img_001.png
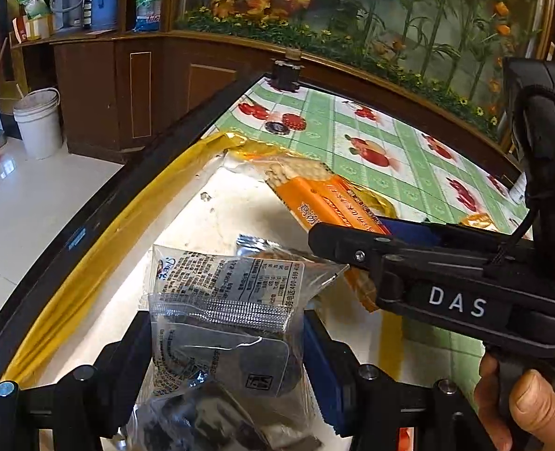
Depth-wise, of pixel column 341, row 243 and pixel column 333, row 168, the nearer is pixel column 341, row 243.
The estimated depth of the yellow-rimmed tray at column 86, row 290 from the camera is 13.2 centimetres.
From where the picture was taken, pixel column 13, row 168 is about 117.0 centimetres away.
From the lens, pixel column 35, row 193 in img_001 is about 109.7 centimetres away.
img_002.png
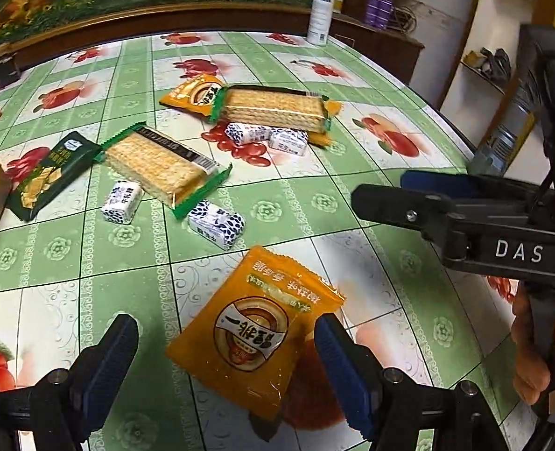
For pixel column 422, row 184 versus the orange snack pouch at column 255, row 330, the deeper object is pixel column 422, row 184.
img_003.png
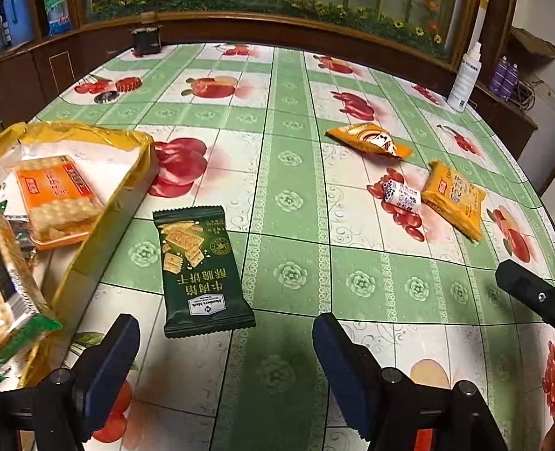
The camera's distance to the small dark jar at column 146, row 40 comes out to 43.3 centimetres.
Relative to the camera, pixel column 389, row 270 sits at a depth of 20.4 centimetres.
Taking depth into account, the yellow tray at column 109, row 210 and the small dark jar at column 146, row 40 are 47.4 centimetres apart.
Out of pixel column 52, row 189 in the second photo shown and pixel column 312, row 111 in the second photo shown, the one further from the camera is pixel column 312, row 111 in the second photo shown.
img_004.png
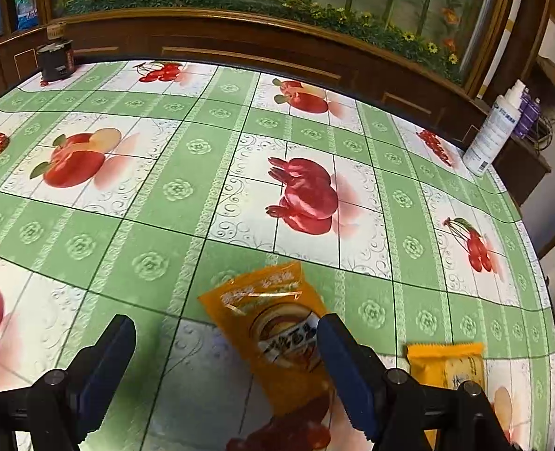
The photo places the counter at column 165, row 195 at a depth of 19.9 centimetres.
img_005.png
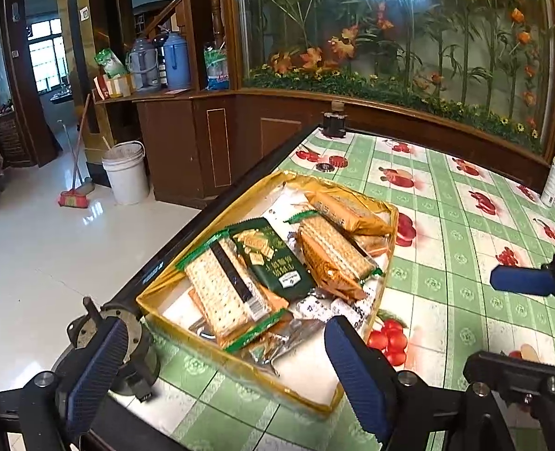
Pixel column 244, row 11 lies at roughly 121.5 centimetres from the camera.
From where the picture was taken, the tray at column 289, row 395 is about 17.1 centimetres away.
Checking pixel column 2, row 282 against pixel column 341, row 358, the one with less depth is pixel column 341, row 358.
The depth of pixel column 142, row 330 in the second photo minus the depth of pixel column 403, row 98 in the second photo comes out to -28.6 centimetres.
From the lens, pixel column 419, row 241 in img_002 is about 21.8 centimetres away.
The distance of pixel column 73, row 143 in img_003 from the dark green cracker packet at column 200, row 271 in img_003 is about 18.5 centimetres.
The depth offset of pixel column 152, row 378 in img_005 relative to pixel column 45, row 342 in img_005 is -70.0 centimetres.
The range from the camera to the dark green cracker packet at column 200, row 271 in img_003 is 16.9 centimetres.
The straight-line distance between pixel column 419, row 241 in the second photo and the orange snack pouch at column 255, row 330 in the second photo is 15.6 centimetres.
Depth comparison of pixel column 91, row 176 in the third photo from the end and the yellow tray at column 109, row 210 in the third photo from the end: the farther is pixel column 91, row 176 in the third photo from the end.
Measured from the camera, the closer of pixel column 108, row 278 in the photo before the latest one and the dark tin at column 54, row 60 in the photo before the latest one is pixel column 108, row 278 in the photo before the latest one.
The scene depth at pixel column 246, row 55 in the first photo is 110.4 centimetres.
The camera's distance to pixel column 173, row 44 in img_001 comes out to 108.1 centimetres.
